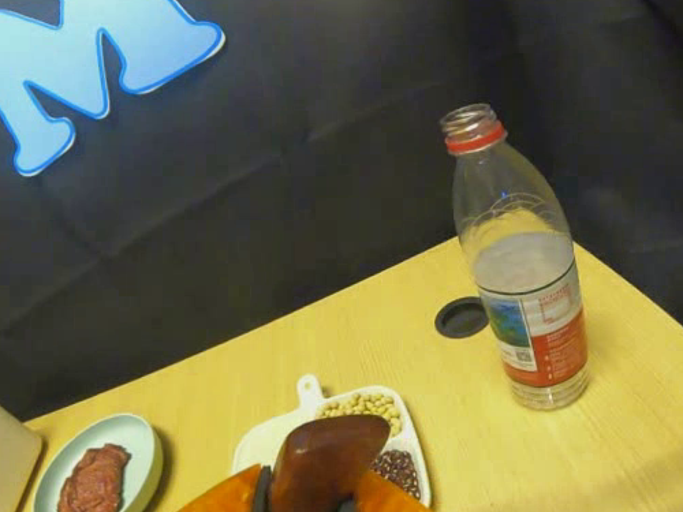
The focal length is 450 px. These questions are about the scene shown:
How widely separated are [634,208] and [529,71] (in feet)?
0.83

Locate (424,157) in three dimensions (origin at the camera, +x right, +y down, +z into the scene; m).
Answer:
(0.105, -0.140, 0.534)

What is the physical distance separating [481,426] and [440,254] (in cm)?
26.1

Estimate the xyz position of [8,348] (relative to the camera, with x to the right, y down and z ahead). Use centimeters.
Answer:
(-57.5, 17.7, 58.7)

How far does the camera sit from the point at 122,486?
1.167ft

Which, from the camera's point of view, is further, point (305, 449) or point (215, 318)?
point (215, 318)

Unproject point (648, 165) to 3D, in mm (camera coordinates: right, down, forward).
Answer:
(418, -144, 477)

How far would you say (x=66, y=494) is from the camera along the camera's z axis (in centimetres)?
35.1

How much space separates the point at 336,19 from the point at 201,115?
0.21 meters

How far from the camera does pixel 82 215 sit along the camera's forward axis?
1.718ft

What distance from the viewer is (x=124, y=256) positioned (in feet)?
1.81

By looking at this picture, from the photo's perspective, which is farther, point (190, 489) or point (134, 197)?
point (134, 197)

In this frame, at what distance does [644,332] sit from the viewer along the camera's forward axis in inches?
10.65

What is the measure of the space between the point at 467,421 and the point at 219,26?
533mm

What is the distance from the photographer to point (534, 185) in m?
0.21

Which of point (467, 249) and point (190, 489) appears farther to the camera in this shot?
point (190, 489)

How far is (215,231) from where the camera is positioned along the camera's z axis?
1.813 feet

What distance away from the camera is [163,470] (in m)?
0.36

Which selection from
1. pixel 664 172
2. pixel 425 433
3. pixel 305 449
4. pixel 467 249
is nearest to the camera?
pixel 305 449

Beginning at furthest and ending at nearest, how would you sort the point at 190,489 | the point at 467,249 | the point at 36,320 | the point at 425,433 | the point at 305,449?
the point at 36,320 → the point at 190,489 → the point at 425,433 → the point at 467,249 → the point at 305,449

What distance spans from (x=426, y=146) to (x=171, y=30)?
36.0 centimetres

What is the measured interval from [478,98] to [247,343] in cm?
45.1

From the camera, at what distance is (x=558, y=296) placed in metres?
0.22
